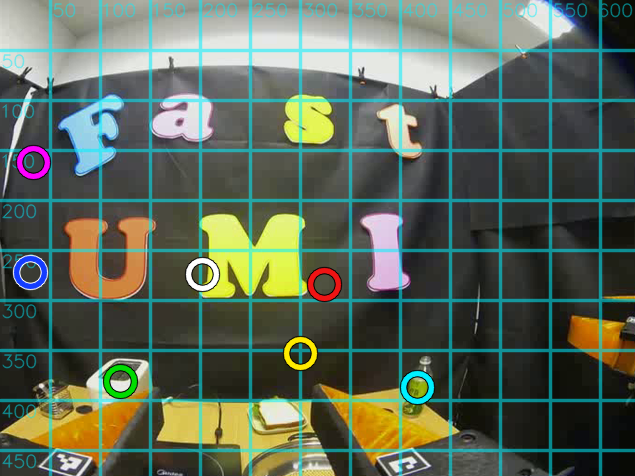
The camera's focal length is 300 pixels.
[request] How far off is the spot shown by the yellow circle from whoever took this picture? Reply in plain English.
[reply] Looks like 834 millimetres.
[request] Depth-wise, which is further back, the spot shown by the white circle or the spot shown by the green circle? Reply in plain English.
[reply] the spot shown by the white circle
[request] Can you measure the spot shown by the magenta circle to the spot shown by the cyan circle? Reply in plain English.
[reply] Best guess: 1383 millimetres.
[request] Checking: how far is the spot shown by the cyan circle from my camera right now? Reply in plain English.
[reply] It's 606 millimetres away.
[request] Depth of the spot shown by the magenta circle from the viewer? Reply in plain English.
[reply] The spot shown by the magenta circle sits about 620 millimetres away.
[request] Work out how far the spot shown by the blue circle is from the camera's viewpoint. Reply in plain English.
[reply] I'd estimate 571 millimetres.
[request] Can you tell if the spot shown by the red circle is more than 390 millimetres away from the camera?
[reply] Yes
